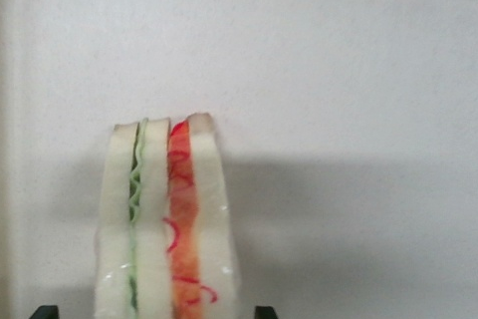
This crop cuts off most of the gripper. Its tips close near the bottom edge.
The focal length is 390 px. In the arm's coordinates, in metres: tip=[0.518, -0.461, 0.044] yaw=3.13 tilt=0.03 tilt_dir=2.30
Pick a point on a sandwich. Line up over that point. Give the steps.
Sandwich: at (165, 267)
Spot straight below the gripper: (159, 316)
Gap right in the picture ≈ 0.004 m
Gap up in the picture ≈ 0.031 m
Picture right, in the arm's axes = (cos(yaw), sin(yaw)) = (cos(3.13), sin(3.13)) = (-1.000, 0.012)
Picture up, in the arm's axes = (-sin(yaw), cos(yaw)) = (-0.012, -1.000)
Move = gap right × picture right + gap up × picture up = 0.004 × (-1.000, 0.012) + 0.031 × (-0.012, -1.000) = (-0.004, -0.031) m
Goal = tip + move = (0.518, -0.461) + (-0.004, -0.031) = (0.514, -0.492) m
Distance to move = √((-0.004)² + (-0.031)²) = 0.031 m
Lined up to begin with (within 0.02 m)? 0.031 ≥ 0.02, so no
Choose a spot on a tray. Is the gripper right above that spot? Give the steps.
Tray: at (345, 98)
Spot straight below the gripper: (159, 316)
Gap right in the picture ≈ 0.090 m
Gap up in the picture ≈ 0.091 m
Picture right, in the arm's axes = (cos(yaw), sin(yaw)) = (cos(3.13), sin(3.13)) = (-1.000, 0.012)
Picture up, in the arm's axes = (-sin(yaw), cos(yaw)) = (-0.012, -1.000)
Move = gap right × picture right + gap up × picture up = 0.090 × (-1.000, 0.012) + 0.091 × (-0.012, -1.000) = (-0.091, -0.090) m
Goal = tip + move = (0.518, -0.461) + (-0.091, -0.090) = (0.427, -0.551) m
Distance to move = √((-0.091)² + (-0.090)²) = 0.128 m
Lined up (within 0.02 m)? 0.128 ≥ 0.02, so no
